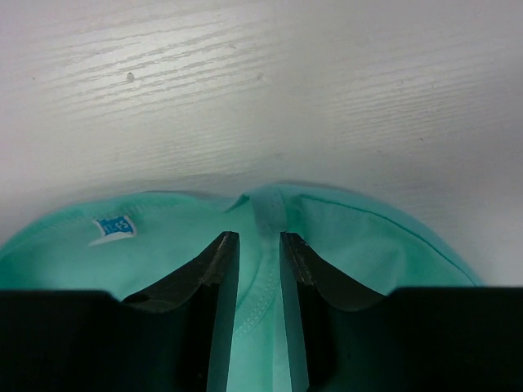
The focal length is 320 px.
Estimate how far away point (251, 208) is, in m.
0.16
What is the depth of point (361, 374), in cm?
4.4
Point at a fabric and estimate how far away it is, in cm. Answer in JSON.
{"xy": [153, 232], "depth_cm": 18.0}
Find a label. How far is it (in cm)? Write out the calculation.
Pixel: (118, 228)
Opposite edges: (109, 218), (113, 240)
Apparent size = sqrt((113 - 109)**2 + (240 - 218)**2) = 22 px
True size ~ 1.3 cm
Depth = focal length * true size / apparent size = 320 * 1.3 / 22 = 18.9 cm
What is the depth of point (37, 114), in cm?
17.2
